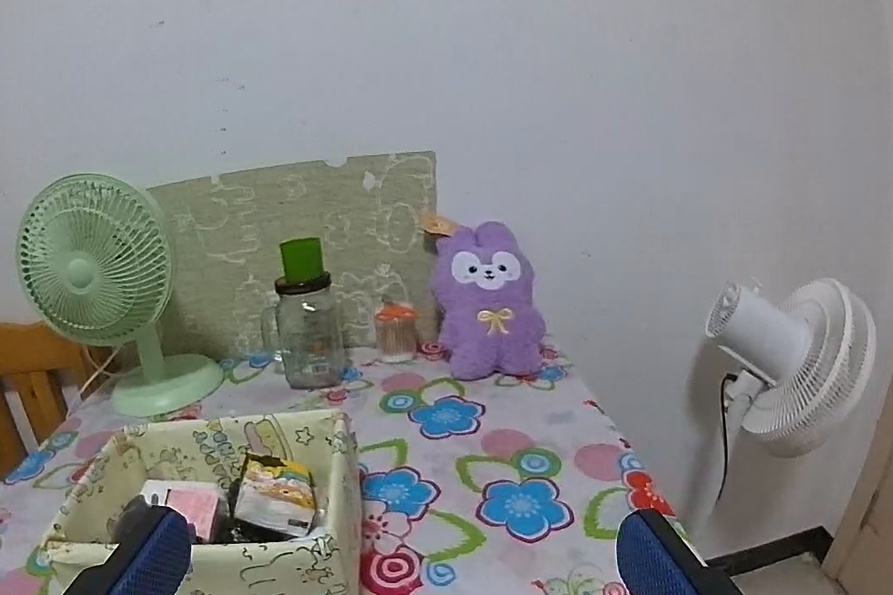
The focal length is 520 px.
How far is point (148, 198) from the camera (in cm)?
51.3
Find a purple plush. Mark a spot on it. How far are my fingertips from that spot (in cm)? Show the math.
Where the fingertips would meet: at (406, 506), depth ≈ 12.9 cm
Purple plush: at (492, 329), depth ≈ 63.5 cm
Ahead = object depth − fingertip depth = 63.5 − 12.9 = 50.6 cm
Right of the fingertips ≈ 11.0 cm
Down from the fingertips ≈ -7.9 cm
Total distance = √(ahead² + right² + down²) = √(50.6² + 11.0² + (-7.9)²) = 52.4 cm
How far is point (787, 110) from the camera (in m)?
0.641
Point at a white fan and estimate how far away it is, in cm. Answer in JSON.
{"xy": [809, 352], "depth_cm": 58.2}
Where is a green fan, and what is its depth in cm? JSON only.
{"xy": [96, 257], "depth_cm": 50.2}
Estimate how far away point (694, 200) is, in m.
0.712
